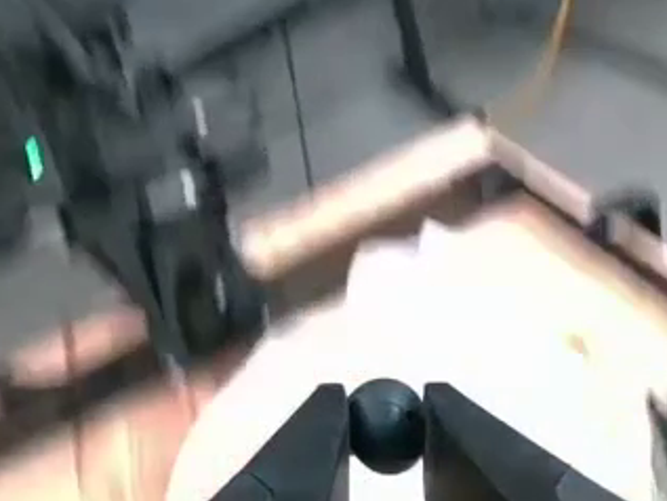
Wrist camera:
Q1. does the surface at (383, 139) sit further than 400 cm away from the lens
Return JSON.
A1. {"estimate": false}

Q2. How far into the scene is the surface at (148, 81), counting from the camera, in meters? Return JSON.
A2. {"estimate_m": 0.444}

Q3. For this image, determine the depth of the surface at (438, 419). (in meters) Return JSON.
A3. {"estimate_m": 0.091}

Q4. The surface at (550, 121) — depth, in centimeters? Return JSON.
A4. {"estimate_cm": 228.4}

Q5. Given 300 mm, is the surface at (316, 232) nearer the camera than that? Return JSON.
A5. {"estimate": false}

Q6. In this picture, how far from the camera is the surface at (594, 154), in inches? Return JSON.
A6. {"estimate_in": 82.1}

